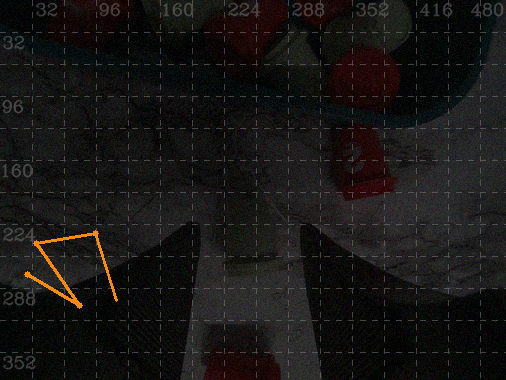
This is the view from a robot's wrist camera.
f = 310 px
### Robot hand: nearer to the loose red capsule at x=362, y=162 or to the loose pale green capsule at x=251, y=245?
the loose pale green capsule

